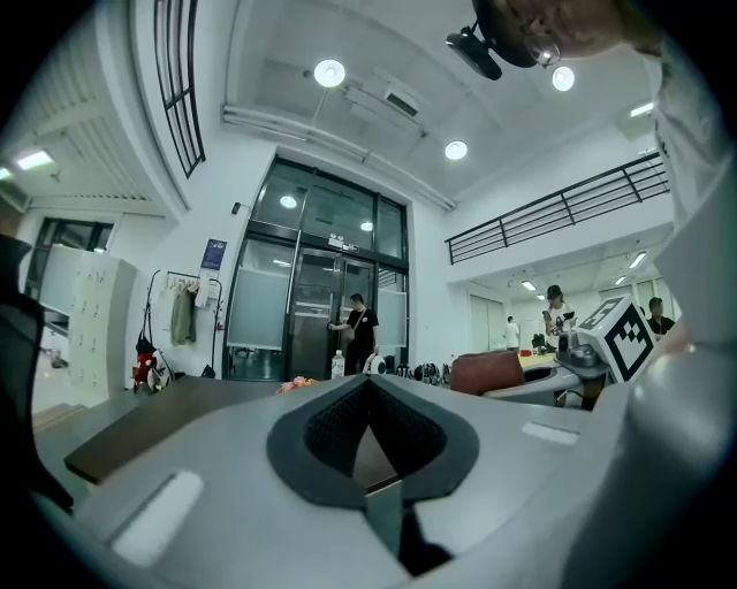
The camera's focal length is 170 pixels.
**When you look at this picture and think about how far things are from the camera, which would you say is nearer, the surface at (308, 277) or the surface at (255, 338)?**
the surface at (255, 338)

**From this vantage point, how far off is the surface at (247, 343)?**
approximately 2.34 meters

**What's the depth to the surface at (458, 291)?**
approximately 4.72 meters

